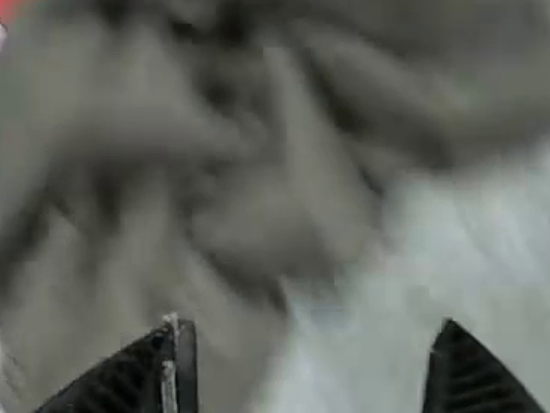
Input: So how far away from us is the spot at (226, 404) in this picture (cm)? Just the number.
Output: 20.3
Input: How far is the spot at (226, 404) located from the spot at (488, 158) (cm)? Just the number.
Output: 10.8
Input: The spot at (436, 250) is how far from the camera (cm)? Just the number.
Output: 20.9
